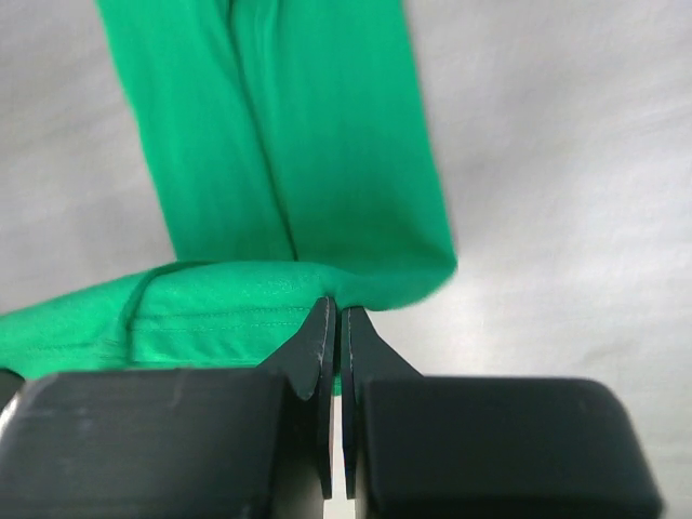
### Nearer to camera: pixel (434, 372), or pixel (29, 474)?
Pixel (29, 474).

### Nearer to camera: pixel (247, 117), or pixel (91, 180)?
Pixel (247, 117).

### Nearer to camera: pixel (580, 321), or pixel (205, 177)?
Pixel (580, 321).

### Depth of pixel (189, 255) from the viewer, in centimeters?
34.3 centimetres.

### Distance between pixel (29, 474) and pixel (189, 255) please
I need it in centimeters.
33.1 centimetres.

